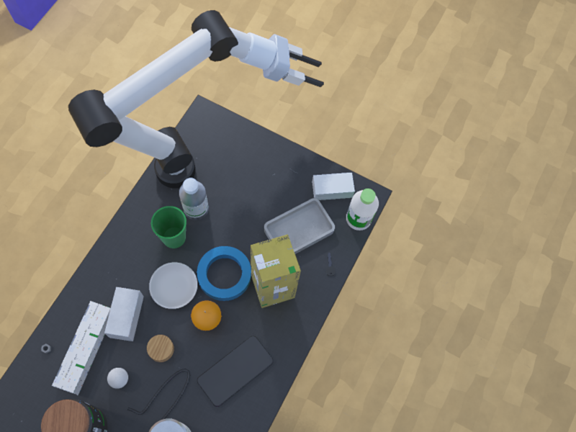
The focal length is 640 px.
Operator: please estimate depth for the ball near column 117, row 378
Use metres. Roughly is fine.
Robot: The ball near column 117, row 378 appears at a camera distance of 1.2 m.
Operator: The block near column 333, row 186 closer than the spot at pixel column 1, row 27?
Robot: yes
Operator: From this vantage point, how far off is the box near column 83, row 349 (metres)? Roughly is fine.
Robot: The distance between the lens and the box near column 83, row 349 is 1.3 m.
Operator: Which is more close to camera, the spot at pixel column 204, row 423 or the spot at pixel column 572, row 290?
Robot: Of the two, the spot at pixel column 204, row 423 and the spot at pixel column 572, row 290, the one nearest the camera is the spot at pixel column 204, row 423.
Operator: Estimate how far from the lens the spot at pixel column 404, row 151 is. Use metres. Roughly is fine.
Robot: The spot at pixel column 404, row 151 is at a depth of 2.2 m.
Operator: What's the depth to the spot at pixel column 122, row 124 (metres)? Roughly is fine.
Robot: Relative to the camera, the spot at pixel column 122, row 124 sits at a depth of 1.1 m.
Operator: Estimate the camera's range to the spot at pixel column 272, row 191. Use metres. Roughly is fine.
Robot: The image puts the spot at pixel column 272, row 191 at a depth of 1.4 m.
Operator: please estimate depth for the spot at pixel column 560, row 211
Use metres. Roughly is fine.
Robot: The camera sees the spot at pixel column 560, row 211 at a depth of 2.2 m.
